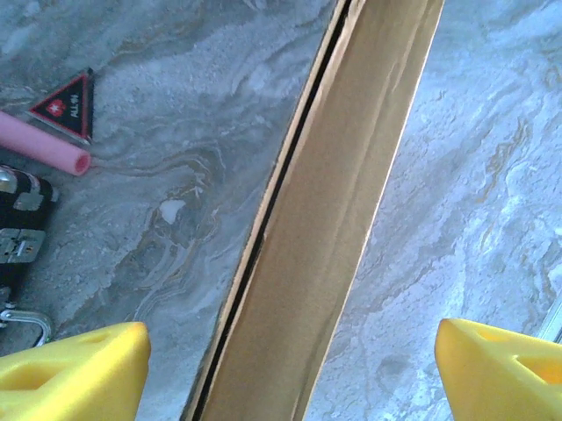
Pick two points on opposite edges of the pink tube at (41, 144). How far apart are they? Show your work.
True span ≈ 2.3 cm
Edges: (35, 159), (47, 133)
Apparent span = √((47 - 35)² + (159 - 133)²) = 29 px
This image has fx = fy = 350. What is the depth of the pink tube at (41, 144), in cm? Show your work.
Depth = focal length × true span / apparent span = 350 × 2.3 / 29 = 27.8 cm
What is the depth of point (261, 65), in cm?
29.2
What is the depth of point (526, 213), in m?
0.26
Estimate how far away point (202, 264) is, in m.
0.28
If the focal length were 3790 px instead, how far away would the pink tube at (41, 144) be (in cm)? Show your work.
Depth = focal length × true span / apparent span = 3790 × 2.3 / 29 = 300.6 cm
